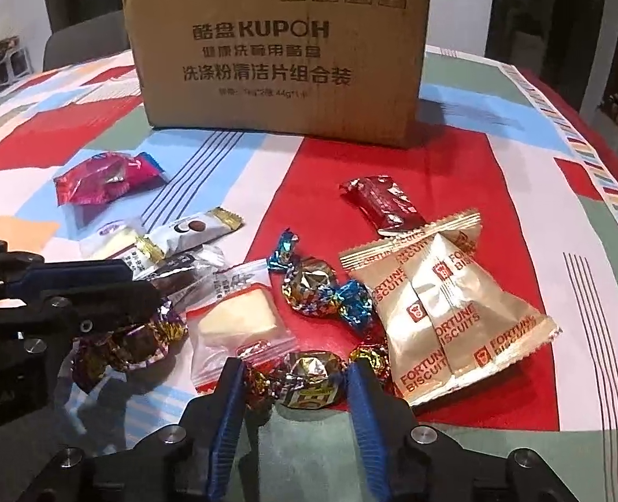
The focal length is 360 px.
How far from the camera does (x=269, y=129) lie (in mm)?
276

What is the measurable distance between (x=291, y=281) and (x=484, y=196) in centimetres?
15.1

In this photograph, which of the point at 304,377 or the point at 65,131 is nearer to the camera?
the point at 304,377

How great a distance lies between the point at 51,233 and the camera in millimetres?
199

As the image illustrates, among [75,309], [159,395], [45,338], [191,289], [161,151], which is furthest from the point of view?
[161,151]

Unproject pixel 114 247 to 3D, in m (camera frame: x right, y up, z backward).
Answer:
(-0.105, 0.003, -0.173)

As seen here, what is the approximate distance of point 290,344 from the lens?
134 mm

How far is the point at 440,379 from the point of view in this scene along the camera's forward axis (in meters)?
0.109

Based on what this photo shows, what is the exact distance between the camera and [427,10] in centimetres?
18.2

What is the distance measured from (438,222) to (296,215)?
86mm

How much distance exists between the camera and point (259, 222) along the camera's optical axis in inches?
7.83

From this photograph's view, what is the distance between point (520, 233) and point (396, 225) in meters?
0.091

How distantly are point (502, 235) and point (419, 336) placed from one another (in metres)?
0.116

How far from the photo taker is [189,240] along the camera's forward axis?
177 millimetres

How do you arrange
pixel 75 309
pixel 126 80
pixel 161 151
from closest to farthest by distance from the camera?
pixel 75 309 → pixel 161 151 → pixel 126 80

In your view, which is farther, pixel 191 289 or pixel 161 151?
pixel 161 151

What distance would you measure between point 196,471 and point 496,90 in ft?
1.689

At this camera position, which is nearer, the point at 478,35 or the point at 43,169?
the point at 43,169

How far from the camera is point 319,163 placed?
243 mm

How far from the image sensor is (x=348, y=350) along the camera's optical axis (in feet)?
0.462

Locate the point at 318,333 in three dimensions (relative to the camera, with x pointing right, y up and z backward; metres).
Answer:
(0.004, -0.034, -0.147)

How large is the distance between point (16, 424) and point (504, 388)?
21.8 centimetres

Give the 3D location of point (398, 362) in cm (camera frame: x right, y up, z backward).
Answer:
(3.1, -3.8, -11.6)
